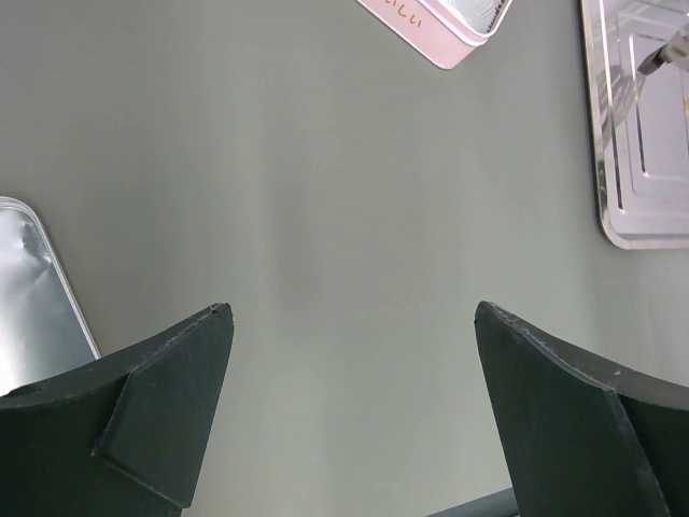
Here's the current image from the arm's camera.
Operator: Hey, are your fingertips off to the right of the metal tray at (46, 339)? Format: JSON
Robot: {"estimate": true}
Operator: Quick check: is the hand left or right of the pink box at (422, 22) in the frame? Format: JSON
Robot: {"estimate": "left"}
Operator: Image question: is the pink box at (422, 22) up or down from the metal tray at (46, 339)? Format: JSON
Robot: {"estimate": "up"}
